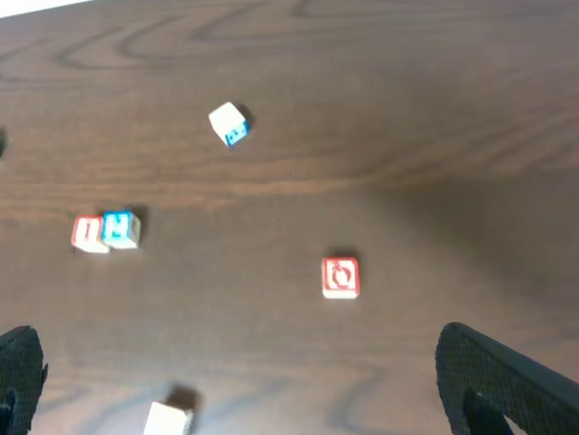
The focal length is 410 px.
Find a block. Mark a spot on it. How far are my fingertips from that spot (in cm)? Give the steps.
Where the fingertips would meet: at (232, 357), depth ≈ 9.5 cm
Block: at (341, 267), depth ≈ 36.9 cm
Ahead = object depth - fingertip depth = 36.9 - 9.5 = 27.4 cm
Right of the fingertips ≈ 9.8 cm
Down from the fingertips ≈ 1.9 cm
Total distance = √(ahead² + right² + down²) = √(27.4² + 9.8² + 1.9²) = 29.2 cm
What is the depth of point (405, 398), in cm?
34.9
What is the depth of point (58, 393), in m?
0.399
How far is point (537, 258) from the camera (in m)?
0.370
